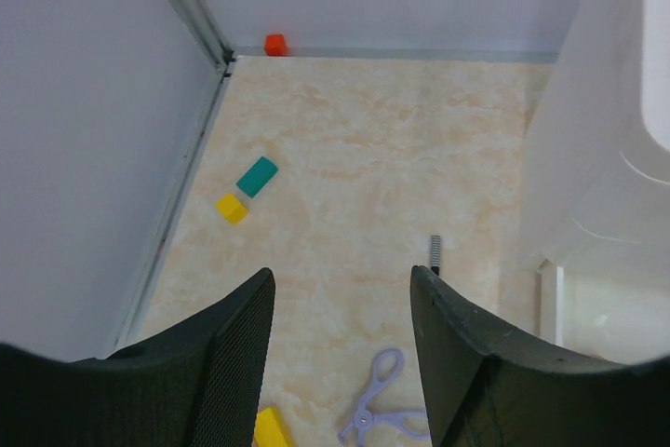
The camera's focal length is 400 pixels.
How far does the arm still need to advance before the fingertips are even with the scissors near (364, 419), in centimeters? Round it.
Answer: 2
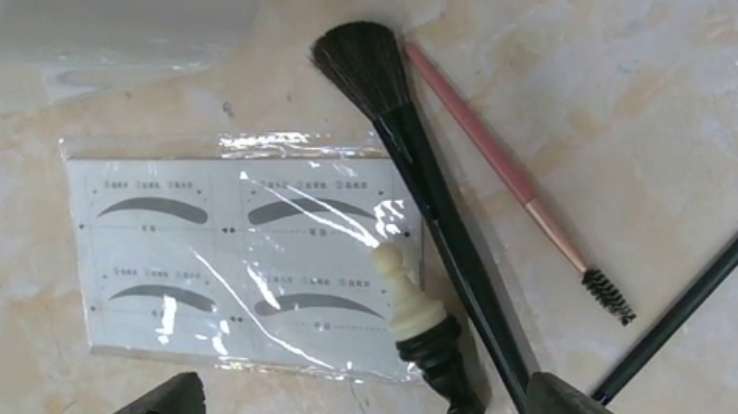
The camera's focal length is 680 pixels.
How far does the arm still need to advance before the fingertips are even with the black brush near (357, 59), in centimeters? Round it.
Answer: 12
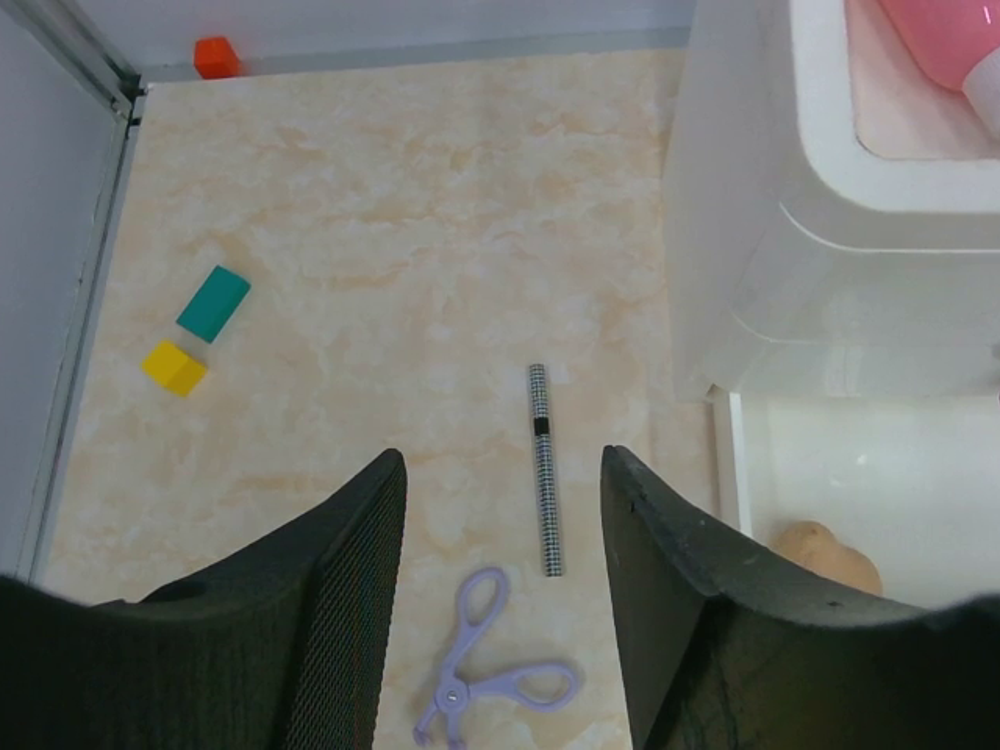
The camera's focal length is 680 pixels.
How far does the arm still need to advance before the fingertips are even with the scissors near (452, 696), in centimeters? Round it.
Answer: 2
